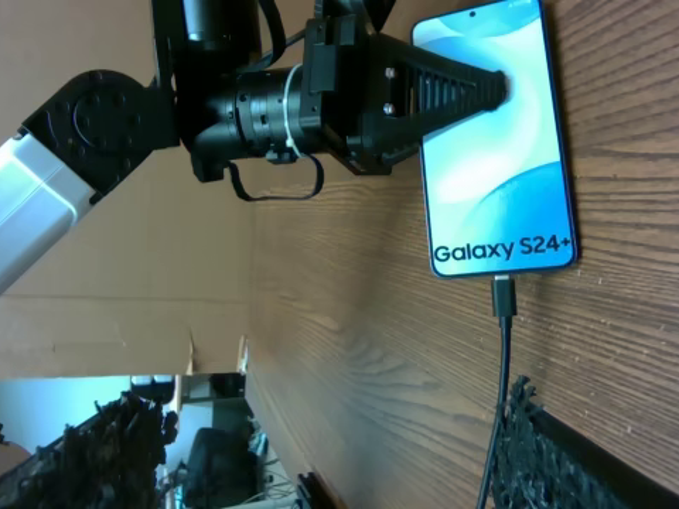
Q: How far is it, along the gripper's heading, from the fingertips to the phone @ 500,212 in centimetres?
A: The phone @ 500,212 is 16.5 centimetres ahead.
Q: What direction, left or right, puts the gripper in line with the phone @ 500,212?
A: Right, that's it.
